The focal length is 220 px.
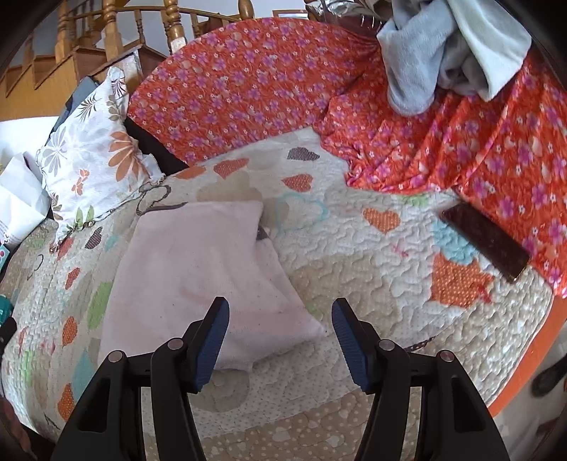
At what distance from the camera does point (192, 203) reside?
375 millimetres

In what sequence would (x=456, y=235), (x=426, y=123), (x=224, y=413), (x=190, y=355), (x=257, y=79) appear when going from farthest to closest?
1. (x=257, y=79)
2. (x=426, y=123)
3. (x=456, y=235)
4. (x=224, y=413)
5. (x=190, y=355)

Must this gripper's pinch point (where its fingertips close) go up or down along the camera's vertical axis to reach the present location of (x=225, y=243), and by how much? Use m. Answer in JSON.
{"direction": "up", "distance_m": 0.038}

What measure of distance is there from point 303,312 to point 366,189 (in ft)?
0.87

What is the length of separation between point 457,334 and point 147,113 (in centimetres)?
76.6

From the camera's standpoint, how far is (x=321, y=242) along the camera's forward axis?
288 millimetres

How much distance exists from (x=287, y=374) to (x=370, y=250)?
0.18m

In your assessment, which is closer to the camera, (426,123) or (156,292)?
(156,292)

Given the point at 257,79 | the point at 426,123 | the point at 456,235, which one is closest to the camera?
the point at 456,235

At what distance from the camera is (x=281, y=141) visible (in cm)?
54.2

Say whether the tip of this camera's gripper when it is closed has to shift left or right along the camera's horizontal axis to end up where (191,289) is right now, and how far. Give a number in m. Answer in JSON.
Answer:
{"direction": "left", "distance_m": 0.086}

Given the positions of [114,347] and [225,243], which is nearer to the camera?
[114,347]

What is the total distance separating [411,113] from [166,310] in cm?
47.3

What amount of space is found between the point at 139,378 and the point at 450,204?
423mm

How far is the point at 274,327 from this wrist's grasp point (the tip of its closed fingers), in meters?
0.05

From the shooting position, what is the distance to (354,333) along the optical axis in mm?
83

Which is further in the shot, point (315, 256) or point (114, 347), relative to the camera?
point (315, 256)

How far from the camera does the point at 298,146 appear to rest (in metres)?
0.51

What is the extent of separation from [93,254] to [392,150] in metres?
0.67

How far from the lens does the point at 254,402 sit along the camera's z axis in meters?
0.15

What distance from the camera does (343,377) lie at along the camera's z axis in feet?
0.52

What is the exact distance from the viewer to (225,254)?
0.754 ft

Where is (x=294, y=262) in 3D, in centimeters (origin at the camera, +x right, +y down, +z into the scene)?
(1.8, 2.3, 27.2)

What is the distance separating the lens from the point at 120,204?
1.499 feet

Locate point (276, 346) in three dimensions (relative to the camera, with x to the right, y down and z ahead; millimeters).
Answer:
(-3, 81, 159)

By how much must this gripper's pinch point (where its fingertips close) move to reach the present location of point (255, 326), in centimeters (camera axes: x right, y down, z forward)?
(-2.0, 2.8, 3.4)

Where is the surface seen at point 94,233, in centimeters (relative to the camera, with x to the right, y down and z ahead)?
(-48.7, -2.7, 41.6)
